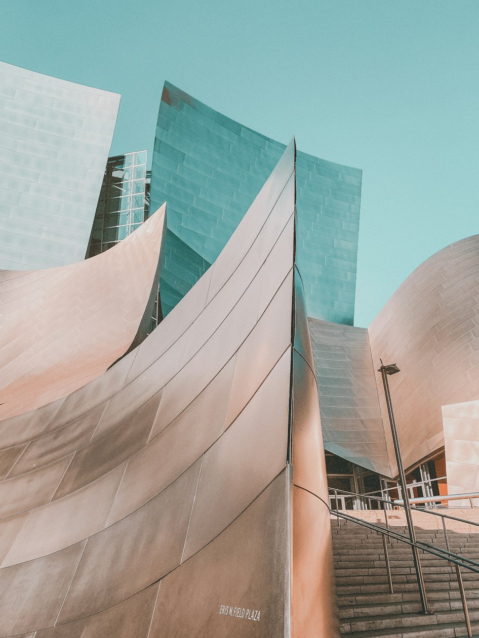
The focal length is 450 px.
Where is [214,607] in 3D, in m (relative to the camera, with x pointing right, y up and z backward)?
(-0.12, -1.42, -2.18)

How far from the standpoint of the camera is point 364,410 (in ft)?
67.6

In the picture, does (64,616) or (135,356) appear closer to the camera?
(64,616)

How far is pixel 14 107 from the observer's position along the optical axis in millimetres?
26886

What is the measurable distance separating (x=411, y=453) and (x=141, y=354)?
14.7 metres

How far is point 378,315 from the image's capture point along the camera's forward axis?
23.9m

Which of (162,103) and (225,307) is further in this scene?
(162,103)

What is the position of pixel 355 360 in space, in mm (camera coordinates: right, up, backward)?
(5959, -2168, -23037)

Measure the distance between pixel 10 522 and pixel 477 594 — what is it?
5.16 meters

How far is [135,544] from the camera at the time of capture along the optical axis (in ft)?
10.2

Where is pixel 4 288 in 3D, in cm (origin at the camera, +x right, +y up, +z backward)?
(-582, 75, -1102)

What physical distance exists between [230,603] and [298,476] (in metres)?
0.69

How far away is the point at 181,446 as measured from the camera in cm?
362

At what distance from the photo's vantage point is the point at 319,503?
2.60 metres

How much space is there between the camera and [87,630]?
2.79 metres

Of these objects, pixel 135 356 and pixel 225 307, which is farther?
pixel 135 356

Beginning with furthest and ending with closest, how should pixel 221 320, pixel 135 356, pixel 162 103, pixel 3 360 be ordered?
pixel 162 103 → pixel 3 360 → pixel 135 356 → pixel 221 320

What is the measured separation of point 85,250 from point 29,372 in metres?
17.8

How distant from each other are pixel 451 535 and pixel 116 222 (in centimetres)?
2567

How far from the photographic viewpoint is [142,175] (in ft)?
98.0

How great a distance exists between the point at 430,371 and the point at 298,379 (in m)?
17.1

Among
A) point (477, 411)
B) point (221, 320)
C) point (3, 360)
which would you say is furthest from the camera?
point (477, 411)

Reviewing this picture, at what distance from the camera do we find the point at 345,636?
378 centimetres
